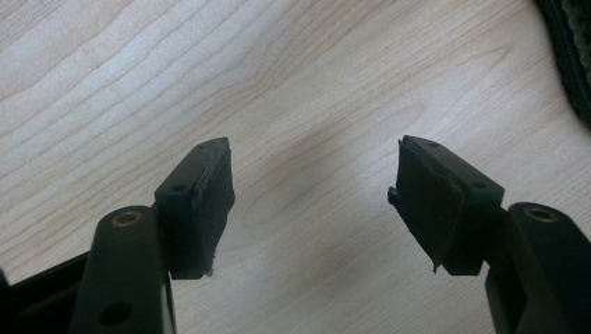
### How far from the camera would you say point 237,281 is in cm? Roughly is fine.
Roughly 15 cm from the viewpoint.

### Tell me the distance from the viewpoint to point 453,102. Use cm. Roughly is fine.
Its depth is about 15 cm.

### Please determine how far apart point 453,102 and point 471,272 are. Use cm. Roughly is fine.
About 9 cm apart.

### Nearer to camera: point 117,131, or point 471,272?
Should be point 471,272.

